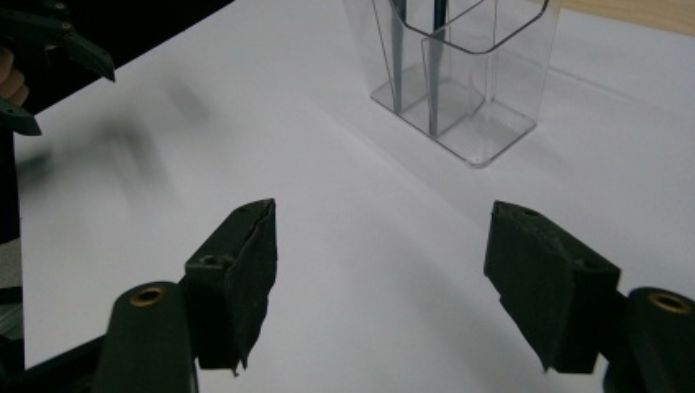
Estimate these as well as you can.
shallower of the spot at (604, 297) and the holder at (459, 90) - The spot at (604, 297)
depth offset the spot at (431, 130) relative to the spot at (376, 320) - 5.7 cm
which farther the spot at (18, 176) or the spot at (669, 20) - The spot at (18, 176)
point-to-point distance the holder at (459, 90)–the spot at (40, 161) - 45.5 cm
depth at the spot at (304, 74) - 36.2 cm
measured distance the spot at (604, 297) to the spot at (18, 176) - 52.5 cm
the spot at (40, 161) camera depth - 39.8 cm
